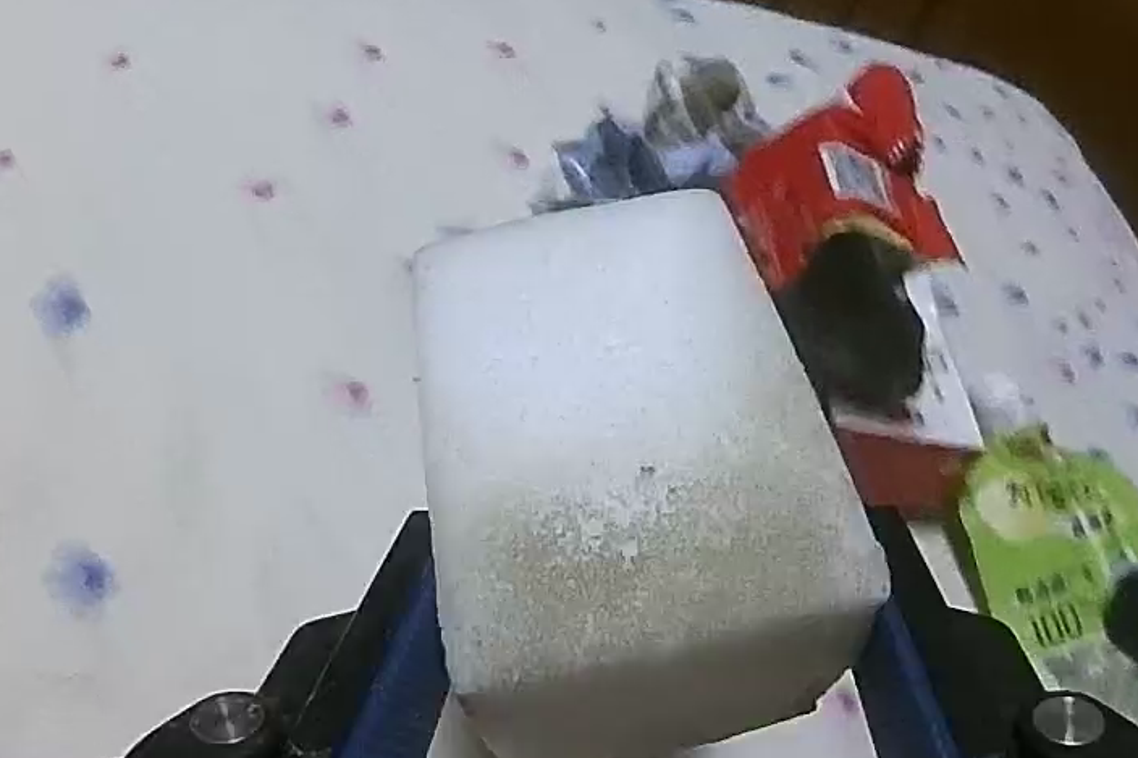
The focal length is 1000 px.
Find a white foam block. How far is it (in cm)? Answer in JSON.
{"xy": [653, 542], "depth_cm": 10.2}
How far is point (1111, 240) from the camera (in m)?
0.409
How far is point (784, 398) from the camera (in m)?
0.116
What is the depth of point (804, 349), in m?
0.227
